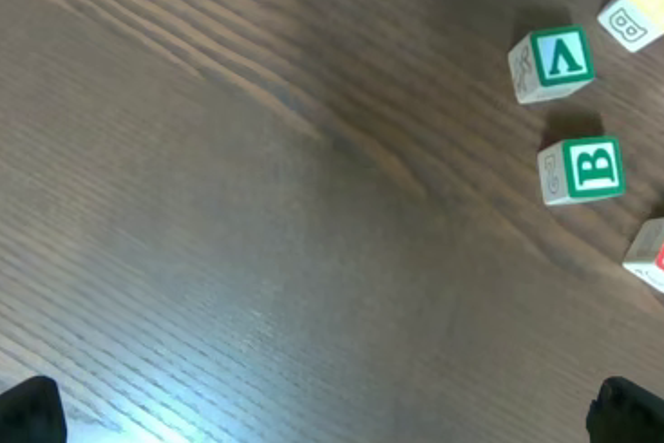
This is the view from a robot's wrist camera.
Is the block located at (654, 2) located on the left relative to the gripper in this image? No
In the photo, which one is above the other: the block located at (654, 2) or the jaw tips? The block located at (654, 2)
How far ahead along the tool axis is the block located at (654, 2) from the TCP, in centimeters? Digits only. 25.1
